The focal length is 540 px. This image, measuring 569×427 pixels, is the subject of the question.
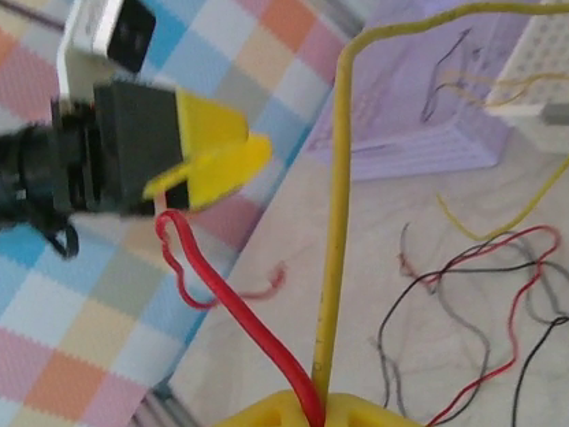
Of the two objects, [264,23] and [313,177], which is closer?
[313,177]

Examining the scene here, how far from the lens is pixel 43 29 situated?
761mm

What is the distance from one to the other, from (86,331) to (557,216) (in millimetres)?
669

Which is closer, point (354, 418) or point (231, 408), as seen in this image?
point (354, 418)

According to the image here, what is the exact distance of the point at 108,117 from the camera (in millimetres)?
268

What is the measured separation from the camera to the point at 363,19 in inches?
38.76

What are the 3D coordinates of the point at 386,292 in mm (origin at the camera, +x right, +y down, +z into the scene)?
(107, 82, 559)

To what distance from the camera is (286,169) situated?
0.96 m

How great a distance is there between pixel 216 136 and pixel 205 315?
616mm

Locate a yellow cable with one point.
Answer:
(337,205)

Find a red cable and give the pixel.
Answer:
(248, 322)

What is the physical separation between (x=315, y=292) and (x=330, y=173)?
0.669 feet

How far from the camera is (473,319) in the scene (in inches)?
17.91

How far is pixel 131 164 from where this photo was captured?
0.26m

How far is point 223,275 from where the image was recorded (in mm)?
918

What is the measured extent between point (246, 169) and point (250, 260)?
50.3cm

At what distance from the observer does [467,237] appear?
510 mm

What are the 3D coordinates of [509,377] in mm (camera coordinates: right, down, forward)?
(173, 125, 401)

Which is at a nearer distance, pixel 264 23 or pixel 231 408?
pixel 231 408
